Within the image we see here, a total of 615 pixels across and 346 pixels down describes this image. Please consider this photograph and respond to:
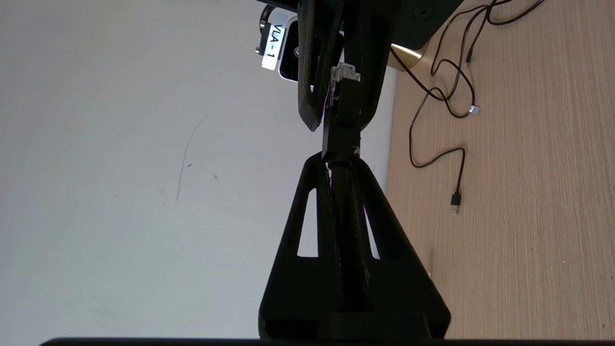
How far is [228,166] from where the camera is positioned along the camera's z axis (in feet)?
1.74

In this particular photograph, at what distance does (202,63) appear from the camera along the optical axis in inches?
22.17

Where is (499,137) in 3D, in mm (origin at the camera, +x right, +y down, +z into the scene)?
(249, -50, 402)

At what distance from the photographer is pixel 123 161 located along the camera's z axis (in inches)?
19.04

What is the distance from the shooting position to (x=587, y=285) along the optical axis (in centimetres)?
27.4

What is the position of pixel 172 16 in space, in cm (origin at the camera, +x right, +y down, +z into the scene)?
(-24.7, -29.2, 56.7)

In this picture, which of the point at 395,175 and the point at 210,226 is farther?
the point at 395,175

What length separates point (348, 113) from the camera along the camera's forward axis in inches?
4.27

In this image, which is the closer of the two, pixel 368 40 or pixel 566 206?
pixel 368 40

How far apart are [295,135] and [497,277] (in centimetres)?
38.4

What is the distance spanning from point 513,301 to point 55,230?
590 mm

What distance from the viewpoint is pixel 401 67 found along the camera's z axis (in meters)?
0.66

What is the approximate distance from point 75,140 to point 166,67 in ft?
0.61

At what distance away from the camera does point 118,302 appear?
0.44 m

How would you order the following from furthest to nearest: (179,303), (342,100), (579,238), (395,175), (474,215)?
(395,175) → (179,303) → (474,215) → (579,238) → (342,100)

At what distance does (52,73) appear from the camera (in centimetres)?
48.2

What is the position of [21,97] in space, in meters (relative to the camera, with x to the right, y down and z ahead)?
(-0.427, -0.116, 0.463)

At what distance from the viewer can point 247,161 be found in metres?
0.54

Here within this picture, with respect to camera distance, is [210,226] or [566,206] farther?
[210,226]

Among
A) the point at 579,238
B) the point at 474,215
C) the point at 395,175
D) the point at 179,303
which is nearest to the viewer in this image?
the point at 579,238

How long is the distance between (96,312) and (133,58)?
1.315ft

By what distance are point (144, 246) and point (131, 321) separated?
10.5cm

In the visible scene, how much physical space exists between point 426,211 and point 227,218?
31.9 centimetres
